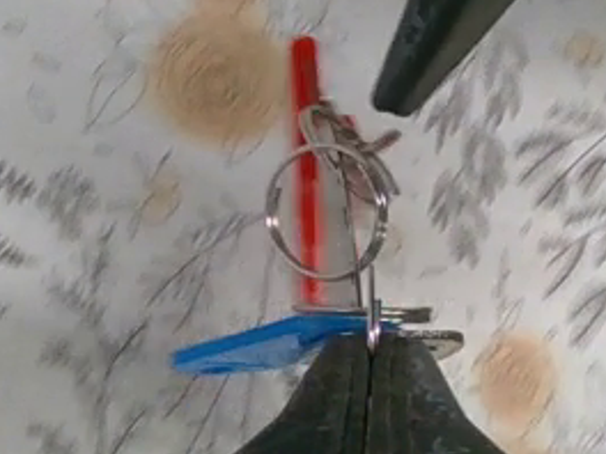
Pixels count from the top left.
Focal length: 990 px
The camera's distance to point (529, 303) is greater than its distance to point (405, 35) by 19.7 cm.
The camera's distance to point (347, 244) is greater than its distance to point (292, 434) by 23.0 cm.
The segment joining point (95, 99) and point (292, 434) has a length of 24.4 cm.
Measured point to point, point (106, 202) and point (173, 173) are 2.3 cm apart.
